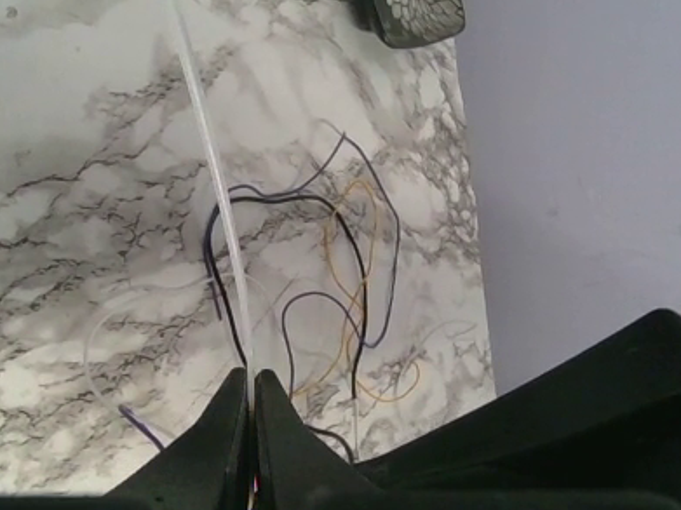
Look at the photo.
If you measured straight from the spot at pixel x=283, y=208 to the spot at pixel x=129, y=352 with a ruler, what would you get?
15.3 cm
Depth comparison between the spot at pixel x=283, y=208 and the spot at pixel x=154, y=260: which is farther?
the spot at pixel x=283, y=208
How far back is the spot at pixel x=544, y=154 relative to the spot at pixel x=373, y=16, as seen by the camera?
25.0 cm
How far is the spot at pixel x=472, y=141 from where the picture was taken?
80.1 cm
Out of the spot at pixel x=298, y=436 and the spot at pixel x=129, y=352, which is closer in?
the spot at pixel x=298, y=436
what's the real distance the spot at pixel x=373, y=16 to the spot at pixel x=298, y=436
46.2 cm
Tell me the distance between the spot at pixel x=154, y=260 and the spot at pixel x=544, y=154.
54.6 cm
